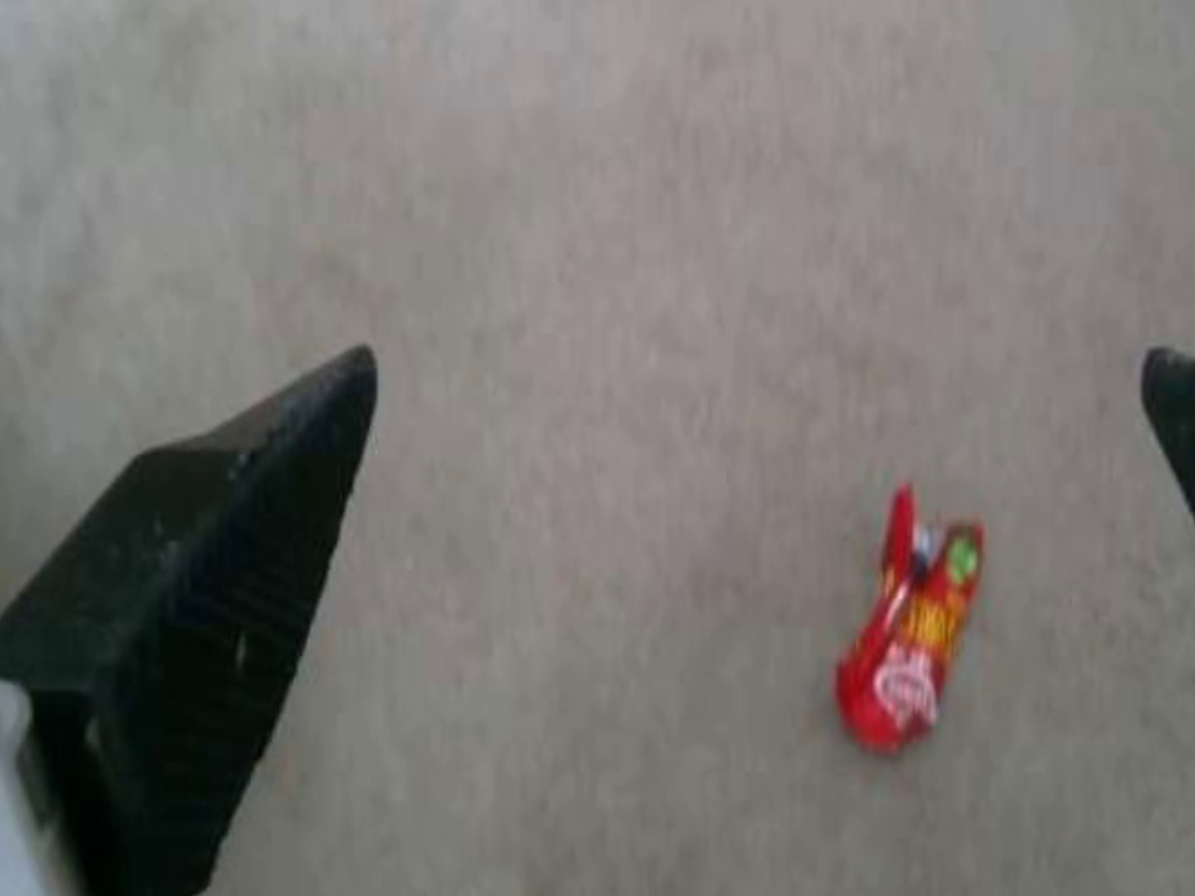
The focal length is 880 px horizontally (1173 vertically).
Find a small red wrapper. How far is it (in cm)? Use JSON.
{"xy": [911, 628], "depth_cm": 30.2}
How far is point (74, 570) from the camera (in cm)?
7.8
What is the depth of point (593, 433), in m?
0.336
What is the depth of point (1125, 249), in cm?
39.5
